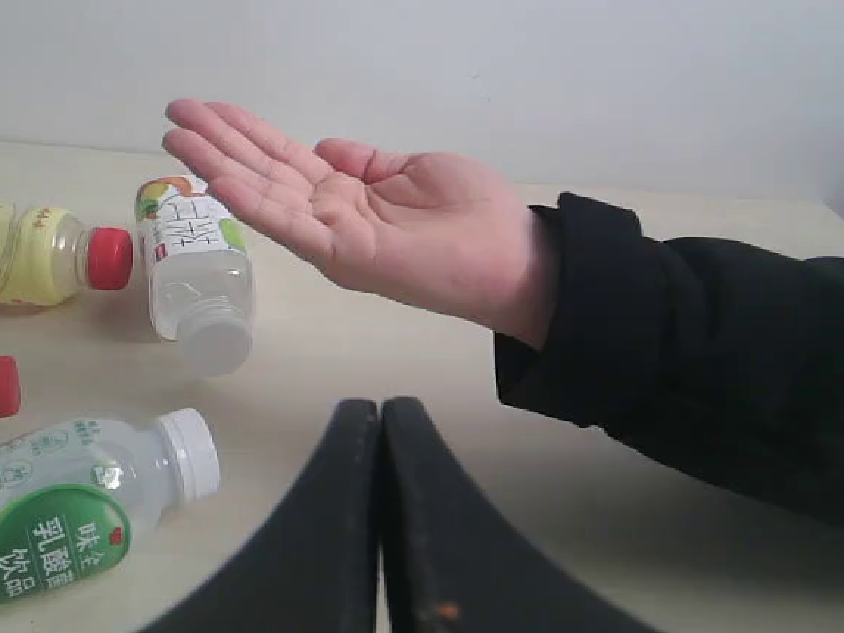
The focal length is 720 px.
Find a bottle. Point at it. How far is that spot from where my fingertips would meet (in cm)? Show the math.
Where the fingertips would meet: pixel (378, 454), depth ≈ 12.0 cm
Bottle: pixel (43, 511), depth ≈ 27.1 cm
Forward = object depth − fingertip depth = 27.1 − 12.0 = 15.1 cm
Right of the fingertips ≈ -12.2 cm
Down from the fingertips ≈ 6.3 cm
Distance = √(forward² + right² + down²) = √(15.1² + (-12.2)² + 6.3²) = 20.4 cm
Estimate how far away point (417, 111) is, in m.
0.666
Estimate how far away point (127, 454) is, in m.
0.304
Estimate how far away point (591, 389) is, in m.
0.263
